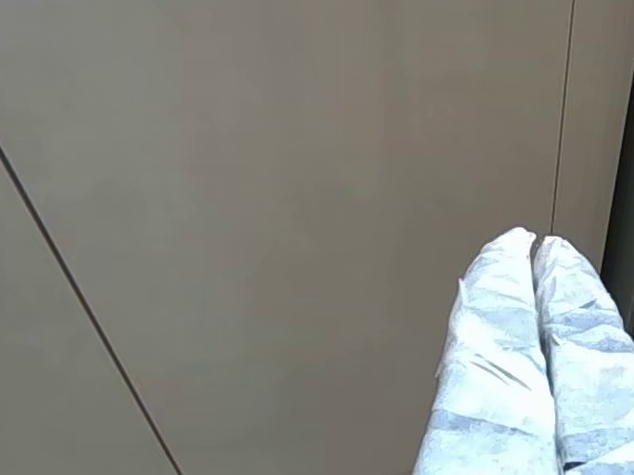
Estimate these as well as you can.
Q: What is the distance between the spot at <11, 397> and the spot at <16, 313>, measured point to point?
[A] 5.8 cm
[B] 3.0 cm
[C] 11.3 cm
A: C
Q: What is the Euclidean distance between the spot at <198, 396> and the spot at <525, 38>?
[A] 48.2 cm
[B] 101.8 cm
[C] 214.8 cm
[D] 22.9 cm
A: A
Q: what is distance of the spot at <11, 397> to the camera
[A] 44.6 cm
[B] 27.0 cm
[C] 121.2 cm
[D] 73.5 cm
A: D
